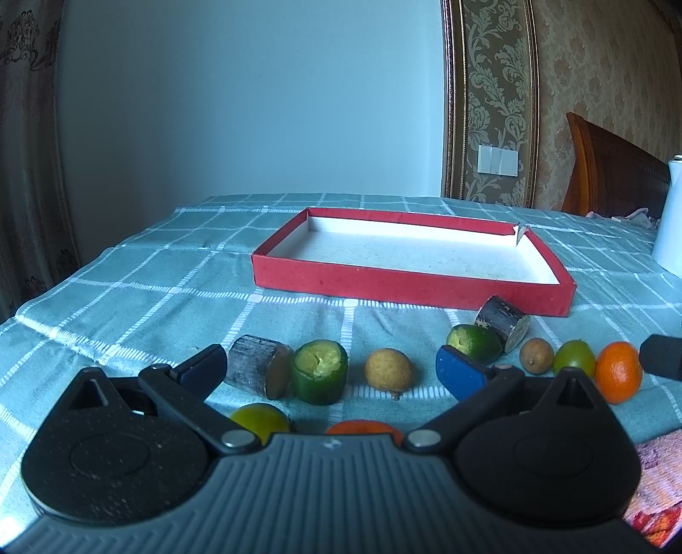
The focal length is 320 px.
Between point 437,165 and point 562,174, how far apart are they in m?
0.643

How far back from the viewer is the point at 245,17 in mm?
682

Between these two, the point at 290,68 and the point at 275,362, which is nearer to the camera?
the point at 275,362

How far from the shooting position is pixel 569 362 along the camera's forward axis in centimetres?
16.0

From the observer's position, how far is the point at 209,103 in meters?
0.772

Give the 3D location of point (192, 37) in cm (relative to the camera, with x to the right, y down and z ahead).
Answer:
(-41.1, -68.5, 67.7)

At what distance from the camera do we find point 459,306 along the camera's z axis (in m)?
0.265

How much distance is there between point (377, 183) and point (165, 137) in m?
0.658

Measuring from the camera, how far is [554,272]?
0.284m

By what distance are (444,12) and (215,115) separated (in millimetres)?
759

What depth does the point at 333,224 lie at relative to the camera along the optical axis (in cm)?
45.1

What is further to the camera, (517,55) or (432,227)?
(517,55)

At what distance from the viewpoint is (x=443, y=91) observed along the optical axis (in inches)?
31.34

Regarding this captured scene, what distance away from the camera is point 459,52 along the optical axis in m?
0.733

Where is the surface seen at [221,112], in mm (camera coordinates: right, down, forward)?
(-316, -451, 789)

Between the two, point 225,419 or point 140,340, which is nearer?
point 225,419

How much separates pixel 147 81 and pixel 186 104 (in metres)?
0.160

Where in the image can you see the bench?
[128, 290]
